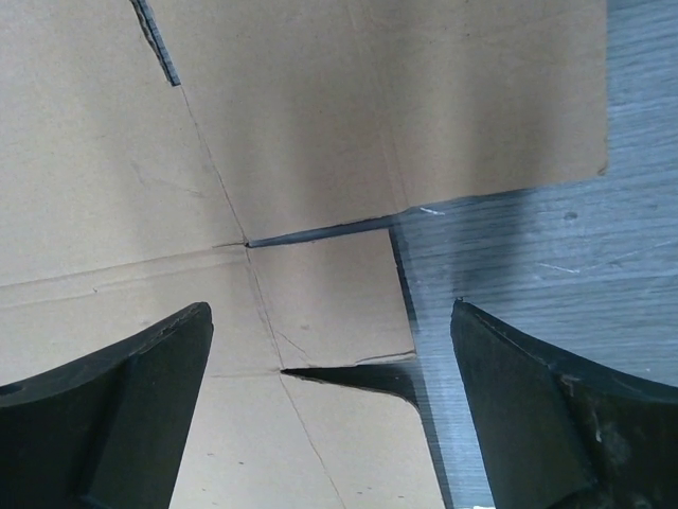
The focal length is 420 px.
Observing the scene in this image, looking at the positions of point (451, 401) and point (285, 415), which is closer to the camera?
point (451, 401)

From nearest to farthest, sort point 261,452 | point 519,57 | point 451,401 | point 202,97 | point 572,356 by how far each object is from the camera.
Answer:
point 572,356 < point 519,57 < point 202,97 < point 451,401 < point 261,452

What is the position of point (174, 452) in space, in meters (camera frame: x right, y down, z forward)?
(-0.044, 0.054, 0.115)

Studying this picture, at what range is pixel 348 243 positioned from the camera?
0.504 feet

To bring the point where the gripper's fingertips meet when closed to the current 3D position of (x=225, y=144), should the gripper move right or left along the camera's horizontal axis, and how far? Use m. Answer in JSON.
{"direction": "left", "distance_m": 0.036}

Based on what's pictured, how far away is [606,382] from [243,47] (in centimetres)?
12.9

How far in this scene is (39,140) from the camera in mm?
162

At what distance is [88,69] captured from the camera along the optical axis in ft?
0.47

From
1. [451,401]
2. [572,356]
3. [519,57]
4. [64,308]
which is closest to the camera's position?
[572,356]

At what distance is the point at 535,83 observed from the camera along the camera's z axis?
0.12 metres

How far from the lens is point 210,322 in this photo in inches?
5.90

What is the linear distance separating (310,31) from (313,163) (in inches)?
1.58

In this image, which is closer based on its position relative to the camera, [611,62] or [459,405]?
[611,62]

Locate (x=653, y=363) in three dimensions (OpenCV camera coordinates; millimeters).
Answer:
(116, 38, 149)

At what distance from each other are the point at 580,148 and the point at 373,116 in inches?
2.44

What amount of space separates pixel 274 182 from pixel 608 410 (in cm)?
11.7

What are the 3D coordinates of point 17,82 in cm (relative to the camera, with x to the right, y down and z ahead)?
(-11.6, -6.5, 15.2)

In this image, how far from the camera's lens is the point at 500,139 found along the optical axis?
12.5 centimetres

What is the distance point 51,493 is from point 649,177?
0.16 meters

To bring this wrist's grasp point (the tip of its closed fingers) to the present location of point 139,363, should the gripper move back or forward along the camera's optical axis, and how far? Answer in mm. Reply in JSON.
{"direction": "back", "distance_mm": 54}

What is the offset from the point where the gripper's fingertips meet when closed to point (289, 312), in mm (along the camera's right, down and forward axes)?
(-16, 4, 26)

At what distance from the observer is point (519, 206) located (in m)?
0.13

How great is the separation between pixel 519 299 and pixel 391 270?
47 millimetres

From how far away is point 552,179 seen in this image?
0.13m

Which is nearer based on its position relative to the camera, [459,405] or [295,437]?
[459,405]

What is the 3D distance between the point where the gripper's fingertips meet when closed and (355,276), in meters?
0.02

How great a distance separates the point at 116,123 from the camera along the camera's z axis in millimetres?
151
